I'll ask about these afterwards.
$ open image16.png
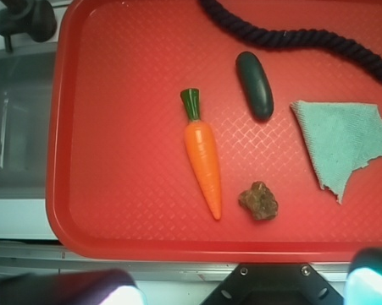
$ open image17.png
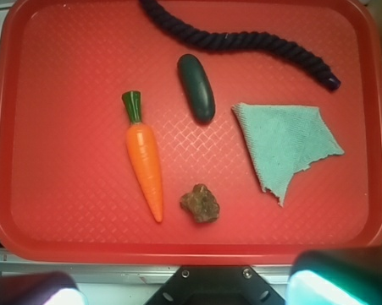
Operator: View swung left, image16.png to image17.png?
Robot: no
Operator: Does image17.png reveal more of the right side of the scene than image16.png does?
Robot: yes
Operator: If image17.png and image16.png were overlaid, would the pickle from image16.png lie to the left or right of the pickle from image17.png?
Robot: right
